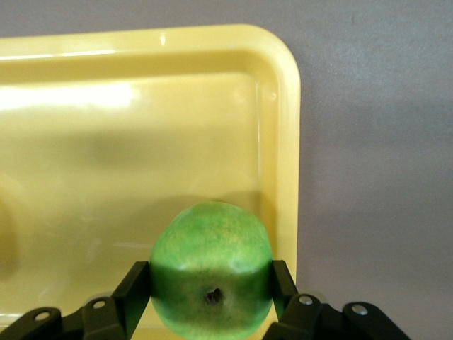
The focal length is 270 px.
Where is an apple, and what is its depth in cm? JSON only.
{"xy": [213, 269], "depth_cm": 13.2}
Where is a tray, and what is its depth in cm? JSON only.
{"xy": [287, 142], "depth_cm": 16.8}
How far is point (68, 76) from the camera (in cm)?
18.7
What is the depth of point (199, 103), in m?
0.191
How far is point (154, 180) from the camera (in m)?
0.207
